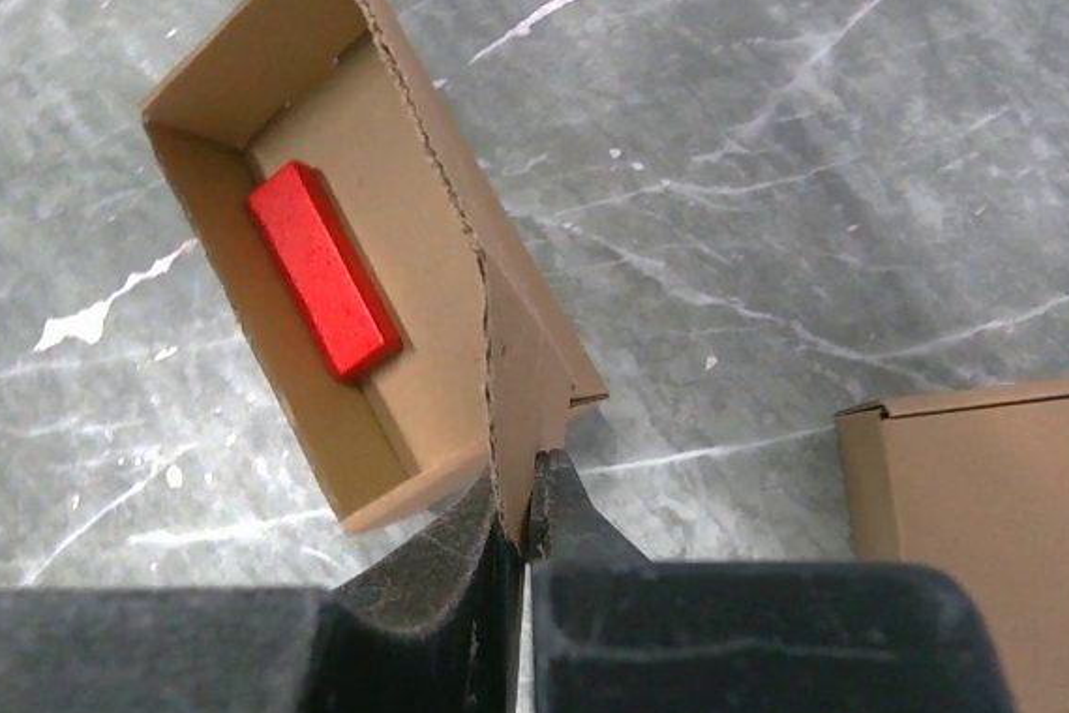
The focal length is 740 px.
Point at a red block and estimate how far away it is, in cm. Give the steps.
Pixel: (293, 207)
Endpoints: (276, 174), (372, 367)
Apparent span = √((372 - 276)² + (367 - 174)²) = 216 px
Physical span ≈ 8.7 cm
Distance = focal length × physical span / apparent span = 740 × 8.7 / 216 = 29.8 cm
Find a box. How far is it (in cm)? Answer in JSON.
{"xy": [1013, 488], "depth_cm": 21.1}
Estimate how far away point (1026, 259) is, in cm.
27.6
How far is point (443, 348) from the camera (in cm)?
29.2
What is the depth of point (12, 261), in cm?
32.9
